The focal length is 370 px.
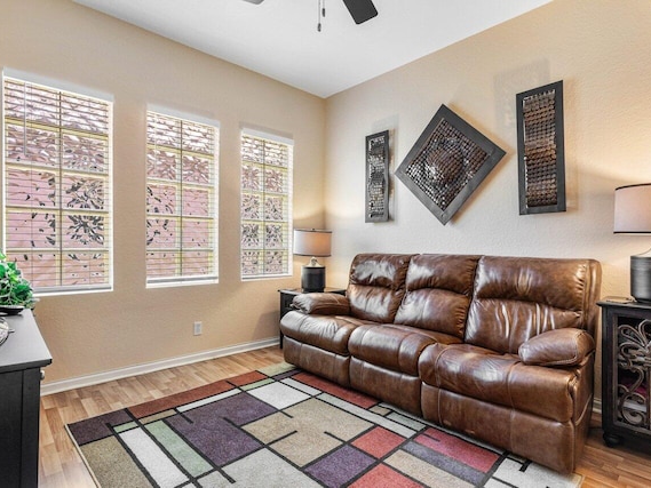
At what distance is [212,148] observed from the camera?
3.74 m

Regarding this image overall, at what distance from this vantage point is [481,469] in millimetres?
1892

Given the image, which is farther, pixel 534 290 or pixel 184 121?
pixel 184 121

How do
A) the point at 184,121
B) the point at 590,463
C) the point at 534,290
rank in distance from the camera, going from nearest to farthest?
the point at 590,463
the point at 534,290
the point at 184,121

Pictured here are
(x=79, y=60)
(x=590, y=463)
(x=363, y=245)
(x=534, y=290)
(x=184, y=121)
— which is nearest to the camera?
(x=590, y=463)

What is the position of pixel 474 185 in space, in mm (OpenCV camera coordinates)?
(1303, -510, 3198)

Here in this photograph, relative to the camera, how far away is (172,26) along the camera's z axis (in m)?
3.21

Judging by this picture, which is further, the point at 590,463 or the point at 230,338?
the point at 230,338

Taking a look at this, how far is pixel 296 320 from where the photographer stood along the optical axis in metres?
3.30

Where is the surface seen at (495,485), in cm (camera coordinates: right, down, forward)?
(83, 117, 177)

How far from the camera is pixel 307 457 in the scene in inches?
79.1

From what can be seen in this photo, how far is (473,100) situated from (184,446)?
3402 mm

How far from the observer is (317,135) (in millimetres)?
4642

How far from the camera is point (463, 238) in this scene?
3.32 metres

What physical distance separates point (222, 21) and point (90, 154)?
1.54 metres

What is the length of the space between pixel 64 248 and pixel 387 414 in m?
2.72

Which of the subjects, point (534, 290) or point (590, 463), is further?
point (534, 290)

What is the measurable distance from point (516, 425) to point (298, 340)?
1.83 metres

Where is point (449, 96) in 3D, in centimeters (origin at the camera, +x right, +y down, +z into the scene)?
(116, -138, 342)

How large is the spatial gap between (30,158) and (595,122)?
4.11 m

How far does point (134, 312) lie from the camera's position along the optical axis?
3.25 meters

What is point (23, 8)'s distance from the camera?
2.74 m

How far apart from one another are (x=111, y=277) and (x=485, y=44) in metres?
3.74
